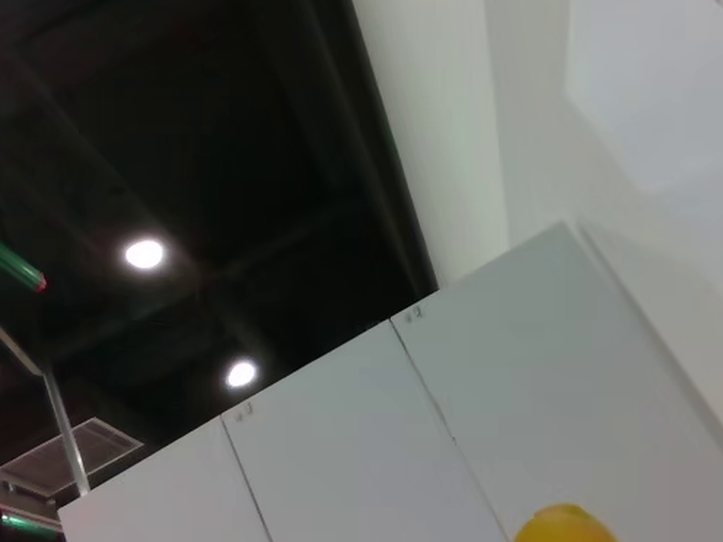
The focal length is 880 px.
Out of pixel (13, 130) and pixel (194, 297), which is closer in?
pixel (13, 130)

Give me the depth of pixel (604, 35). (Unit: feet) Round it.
3 feet

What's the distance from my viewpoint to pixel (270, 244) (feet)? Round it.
14 feet

